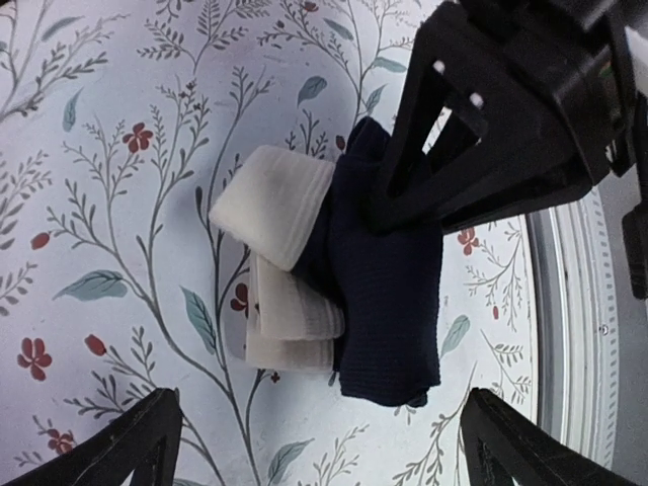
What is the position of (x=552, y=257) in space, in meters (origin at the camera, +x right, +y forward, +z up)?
(0.180, 0.228, -0.015)

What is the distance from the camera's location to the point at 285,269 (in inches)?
4.78

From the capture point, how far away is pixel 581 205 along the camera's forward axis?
0.266m

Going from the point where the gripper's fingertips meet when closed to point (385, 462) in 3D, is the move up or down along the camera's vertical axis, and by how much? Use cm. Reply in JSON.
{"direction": "down", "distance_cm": 5.8}

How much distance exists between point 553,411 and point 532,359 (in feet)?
0.220

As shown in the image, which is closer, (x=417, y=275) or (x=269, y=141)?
(x=417, y=275)

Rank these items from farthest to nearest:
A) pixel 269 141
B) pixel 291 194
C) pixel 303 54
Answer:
1. pixel 303 54
2. pixel 269 141
3. pixel 291 194

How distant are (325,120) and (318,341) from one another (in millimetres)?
111

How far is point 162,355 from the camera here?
0.121 m

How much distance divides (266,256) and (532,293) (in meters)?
0.191

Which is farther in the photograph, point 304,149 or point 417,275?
point 304,149

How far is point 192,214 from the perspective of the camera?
0.139 m

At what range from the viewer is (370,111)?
0.617 feet

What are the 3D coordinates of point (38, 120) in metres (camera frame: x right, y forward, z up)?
(-0.132, 0.118, 0.055)

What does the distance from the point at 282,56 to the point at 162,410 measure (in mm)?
179

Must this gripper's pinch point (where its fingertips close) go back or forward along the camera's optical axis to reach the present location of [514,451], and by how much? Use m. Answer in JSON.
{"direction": "back", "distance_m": 0.032}

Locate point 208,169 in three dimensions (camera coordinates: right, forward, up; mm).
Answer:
(-50, 145, 30)

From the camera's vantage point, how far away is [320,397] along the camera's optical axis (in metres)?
0.140

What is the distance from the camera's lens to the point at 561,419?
0.655 ft

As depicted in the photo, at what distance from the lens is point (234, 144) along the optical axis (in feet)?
0.501

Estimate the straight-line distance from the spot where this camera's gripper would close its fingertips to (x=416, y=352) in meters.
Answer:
0.035

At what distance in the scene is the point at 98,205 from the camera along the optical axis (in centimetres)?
12.4

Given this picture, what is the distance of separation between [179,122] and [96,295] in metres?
0.085

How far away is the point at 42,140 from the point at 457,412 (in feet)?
0.824

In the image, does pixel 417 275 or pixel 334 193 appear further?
pixel 334 193

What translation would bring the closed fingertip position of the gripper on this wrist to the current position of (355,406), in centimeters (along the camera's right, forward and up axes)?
(1.6, 5.1, -2.5)

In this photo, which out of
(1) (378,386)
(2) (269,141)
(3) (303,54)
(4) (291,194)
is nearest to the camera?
(1) (378,386)
